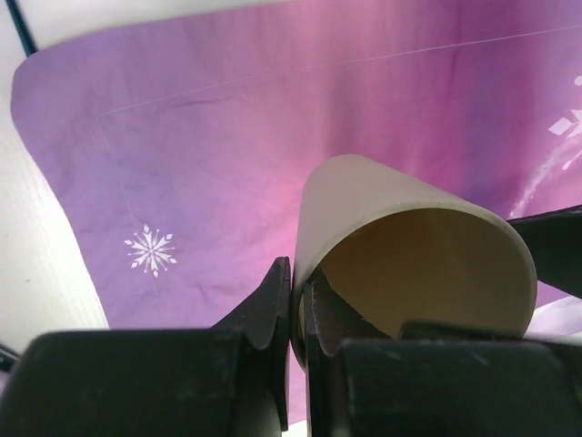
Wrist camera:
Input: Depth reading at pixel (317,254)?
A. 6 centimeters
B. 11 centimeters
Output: B
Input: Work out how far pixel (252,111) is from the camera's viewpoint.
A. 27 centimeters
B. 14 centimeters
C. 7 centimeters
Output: A
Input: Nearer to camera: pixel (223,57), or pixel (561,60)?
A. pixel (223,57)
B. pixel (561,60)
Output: A
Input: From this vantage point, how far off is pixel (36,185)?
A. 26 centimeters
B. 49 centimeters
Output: A
